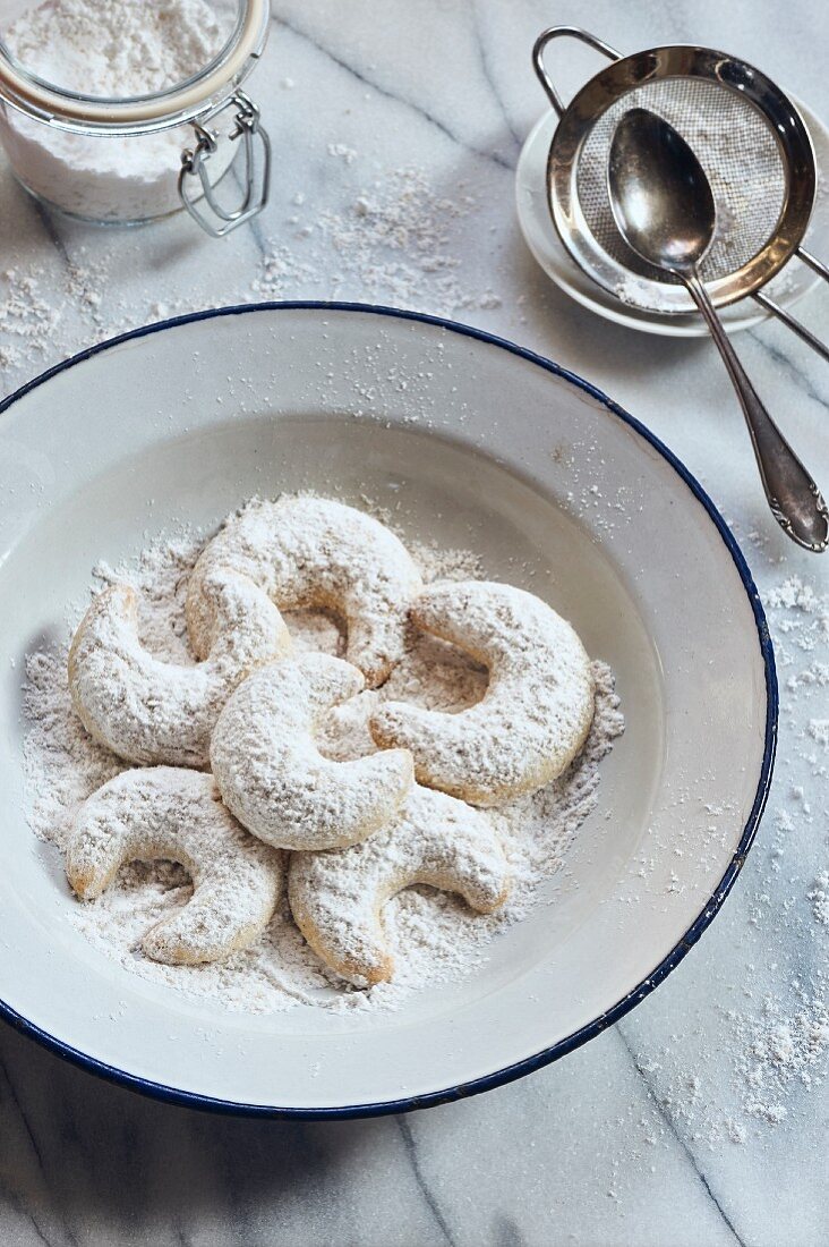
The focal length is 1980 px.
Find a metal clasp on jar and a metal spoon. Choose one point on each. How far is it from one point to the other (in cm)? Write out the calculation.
Metal clasp on jar: pixel (249, 170), depth ≈ 60.4 cm
Metal spoon: pixel (678, 247), depth ≈ 60.3 cm
Difference in the image plane ≈ 13.3 cm
Depth difference = 60.4 − 60.3 = 0.1 cm
Straight-line distance = √(difference in the image plane² + depth difference²) = √(13.3² + 0.1²) = 13.3 cm
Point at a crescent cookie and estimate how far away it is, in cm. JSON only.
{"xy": [317, 573], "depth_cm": 55.9}
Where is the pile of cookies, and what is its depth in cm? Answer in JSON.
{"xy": [272, 760], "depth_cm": 51.7}
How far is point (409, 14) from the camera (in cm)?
64.6
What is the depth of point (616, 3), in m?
0.649
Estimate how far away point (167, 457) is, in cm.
56.6
